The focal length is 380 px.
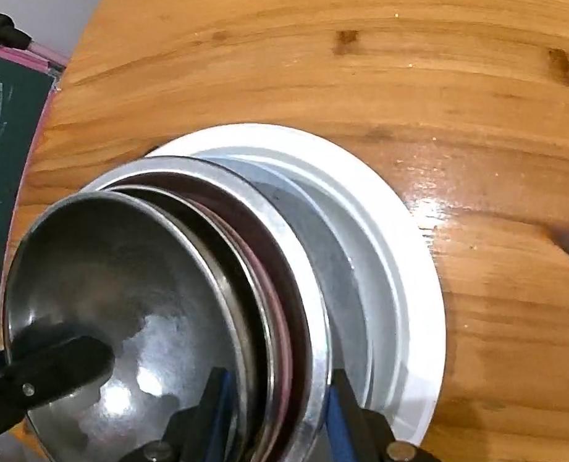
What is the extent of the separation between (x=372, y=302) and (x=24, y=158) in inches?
23.66

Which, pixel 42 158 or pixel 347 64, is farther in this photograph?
pixel 42 158

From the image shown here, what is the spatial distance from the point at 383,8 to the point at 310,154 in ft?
0.425

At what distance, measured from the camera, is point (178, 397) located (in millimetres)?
130

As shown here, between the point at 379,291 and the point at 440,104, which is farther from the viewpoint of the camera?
the point at 440,104

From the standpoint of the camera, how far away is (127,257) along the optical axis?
13.1cm

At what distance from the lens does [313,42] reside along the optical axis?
0.224 meters

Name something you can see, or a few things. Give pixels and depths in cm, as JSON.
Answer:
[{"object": "wooden tabletop", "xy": [491, 60], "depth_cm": 18.4}, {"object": "white plate", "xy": [406, 251], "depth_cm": 15.4}]

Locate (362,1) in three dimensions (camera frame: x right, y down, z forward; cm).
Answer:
(5.4, -16.0, 22.3)

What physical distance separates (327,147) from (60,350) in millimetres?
148

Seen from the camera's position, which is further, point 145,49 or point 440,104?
point 145,49

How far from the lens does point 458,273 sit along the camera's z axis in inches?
6.40

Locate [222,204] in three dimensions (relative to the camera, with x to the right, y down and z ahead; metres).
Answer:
(-0.021, -0.009, 0.127)

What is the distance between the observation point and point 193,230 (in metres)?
0.111

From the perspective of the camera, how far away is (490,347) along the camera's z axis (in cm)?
14.9

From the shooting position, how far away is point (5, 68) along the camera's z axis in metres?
0.462

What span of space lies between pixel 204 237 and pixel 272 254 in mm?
22

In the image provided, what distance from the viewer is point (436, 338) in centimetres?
14.1
